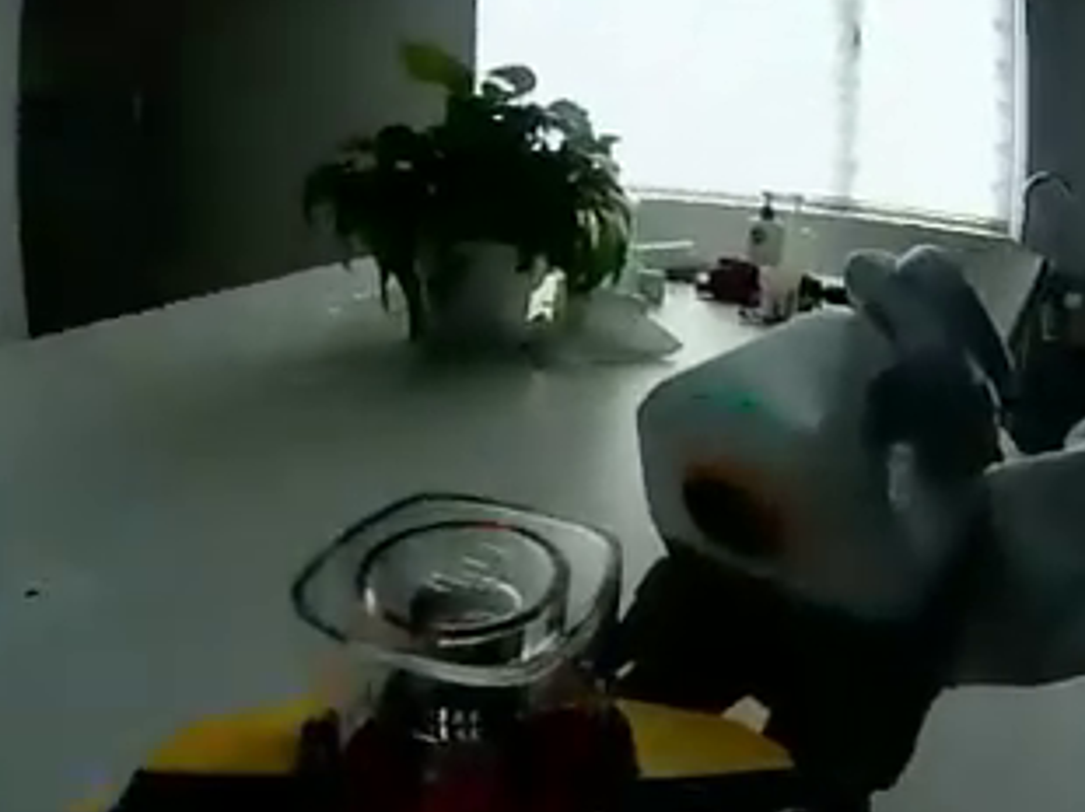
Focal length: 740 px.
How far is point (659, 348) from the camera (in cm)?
84.8
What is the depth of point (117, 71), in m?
2.782
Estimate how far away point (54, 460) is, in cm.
51.1
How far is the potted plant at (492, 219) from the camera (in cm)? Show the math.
True span ~ 30.9 cm
Opposite edges: (375, 133), (586, 289)
Apparent span = sqrt((586 - 375)**2 + (289 - 133)**2) = 262 px
Depth = focal length * true span / apparent span = 740 * 30.9 / 262 = 87.3 cm
